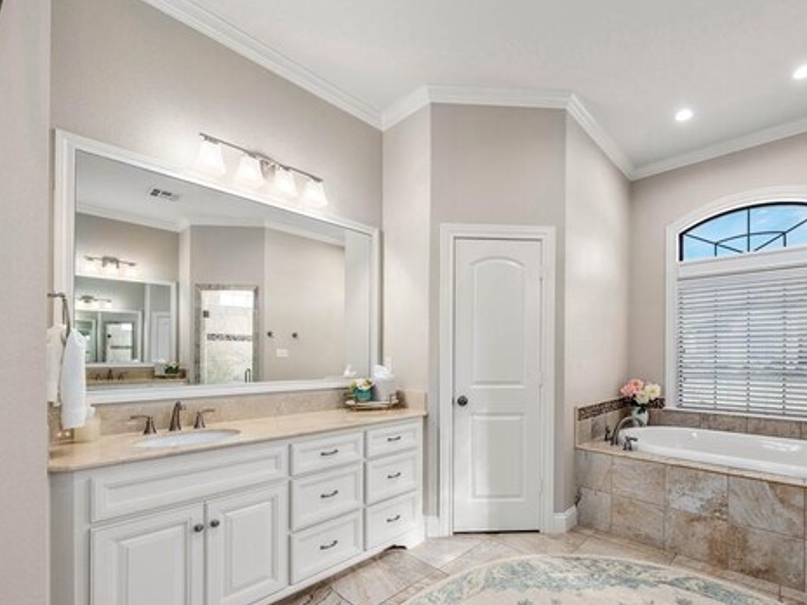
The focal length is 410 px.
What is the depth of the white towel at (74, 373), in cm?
152.0
